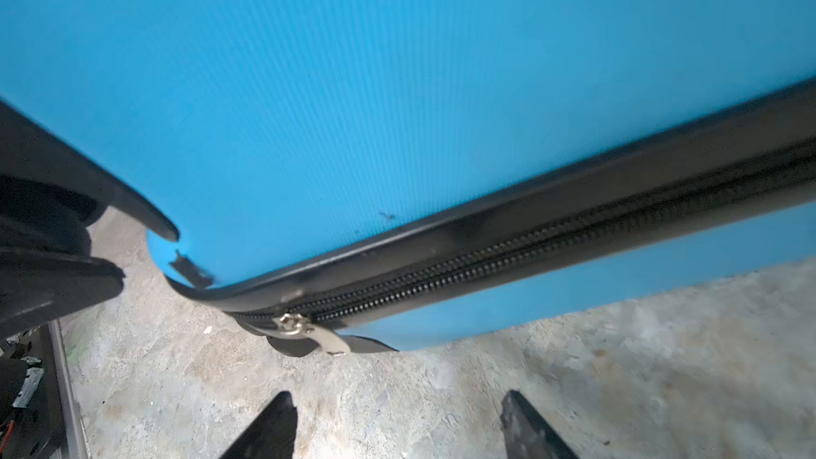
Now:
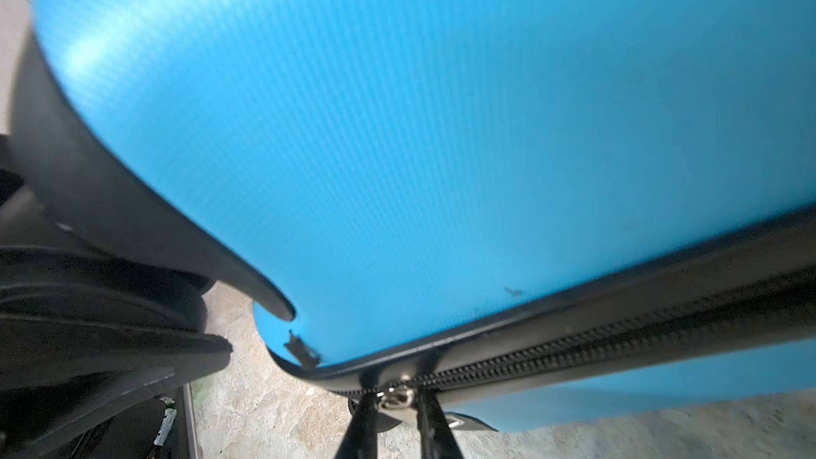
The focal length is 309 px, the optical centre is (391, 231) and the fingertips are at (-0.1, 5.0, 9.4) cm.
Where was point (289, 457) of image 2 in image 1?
[183, 393]
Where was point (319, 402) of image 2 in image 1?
[217, 339]
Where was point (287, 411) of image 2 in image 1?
[182, 352]
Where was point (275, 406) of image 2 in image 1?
[169, 349]
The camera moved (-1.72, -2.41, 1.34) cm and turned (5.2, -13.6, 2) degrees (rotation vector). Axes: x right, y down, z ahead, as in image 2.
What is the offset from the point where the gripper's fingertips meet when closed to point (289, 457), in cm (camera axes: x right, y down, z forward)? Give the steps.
Match in image 1: (183, 393)
Lens distortion: small, but non-square pixels can throw off triangulation
Estimated depth ≈ 25.4 cm
Right of the camera ≈ -8.4 cm
Down from the camera ≈ 17.3 cm
From the fingertips = (right, down, depth) - fingertips = (-8.4, 17.3, 25.4) - (-0.1, 5.0, 9.4) = (-8.3, 12.3, 16.0) cm
Is that point where the fingertips would close? no
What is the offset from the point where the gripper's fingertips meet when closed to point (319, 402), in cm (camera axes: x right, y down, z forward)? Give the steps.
Match in image 1: (217, 339)
Lens distortion: small, but non-square pixels can throw off triangulation
Estimated depth ≈ 26.5 cm
Right of the camera ≈ -6.2 cm
Down from the camera ≈ 13.7 cm
From the fingertips = (right, down, depth) - fingertips = (-6.2, 13.7, 26.5) - (-0.1, 5.0, 9.4) = (-6.1, 8.7, 17.1) cm
Is that point where the fingertips would close? no
